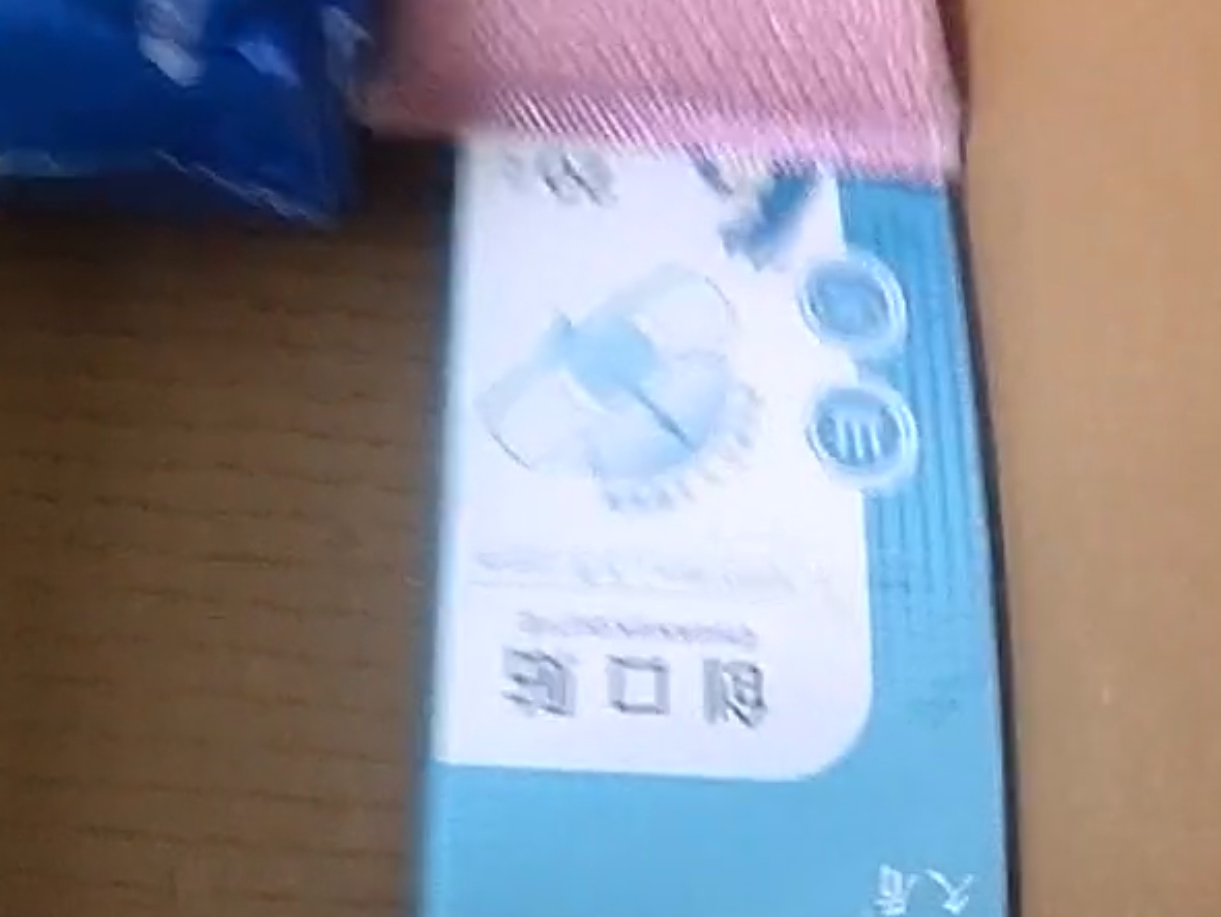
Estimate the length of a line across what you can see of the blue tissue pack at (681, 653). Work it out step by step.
True size: about 7.1 cm
Edge pixels: (432, 647), (999, 661)
Apparent size = sqrt((999 - 432)^2 + (661 - 647)^2) = 567 px
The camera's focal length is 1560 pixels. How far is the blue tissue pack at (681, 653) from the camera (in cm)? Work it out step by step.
Distance = focal length * true size / apparent size = 1560 * 7.1 / 567 = 19.5 cm
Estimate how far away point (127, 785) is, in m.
0.199
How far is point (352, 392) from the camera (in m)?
0.214
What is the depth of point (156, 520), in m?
0.210
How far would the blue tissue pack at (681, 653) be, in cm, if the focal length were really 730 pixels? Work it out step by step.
Distance = focal length * true size / apparent size = 730 * 7.1 / 567 = 9.1 cm
